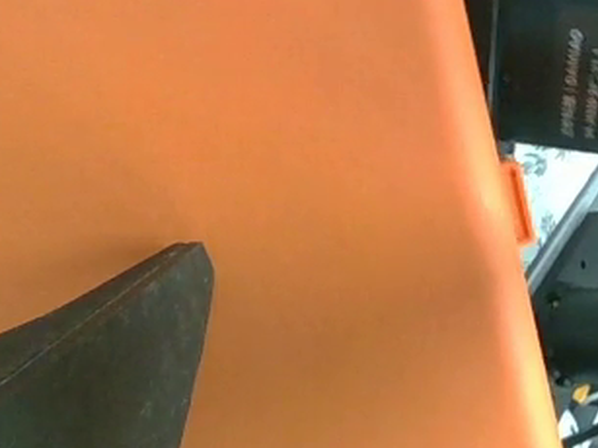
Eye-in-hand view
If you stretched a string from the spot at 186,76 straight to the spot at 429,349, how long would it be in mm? 67 mm
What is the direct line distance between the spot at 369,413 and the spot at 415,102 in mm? 60 mm
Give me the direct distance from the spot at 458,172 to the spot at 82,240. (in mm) 68 mm
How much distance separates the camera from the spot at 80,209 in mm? 157 mm
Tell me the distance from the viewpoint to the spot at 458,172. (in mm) 154 mm
